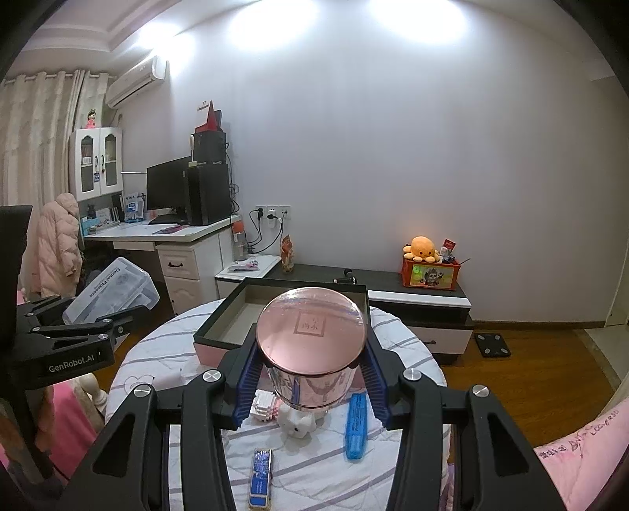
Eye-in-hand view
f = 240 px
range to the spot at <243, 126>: 1.43 m
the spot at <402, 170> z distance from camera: 1.32 m
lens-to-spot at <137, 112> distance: 1.56 m
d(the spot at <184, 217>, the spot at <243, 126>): 0.75 m
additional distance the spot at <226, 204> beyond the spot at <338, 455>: 1.30 m
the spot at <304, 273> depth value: 1.49 m
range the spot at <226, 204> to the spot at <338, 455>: 1.55 m
